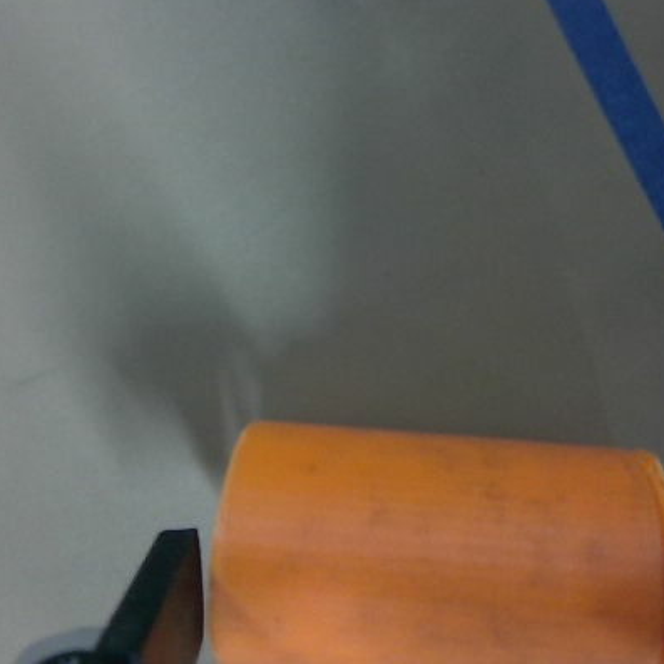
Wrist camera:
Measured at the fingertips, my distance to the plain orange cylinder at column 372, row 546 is 1 inch.
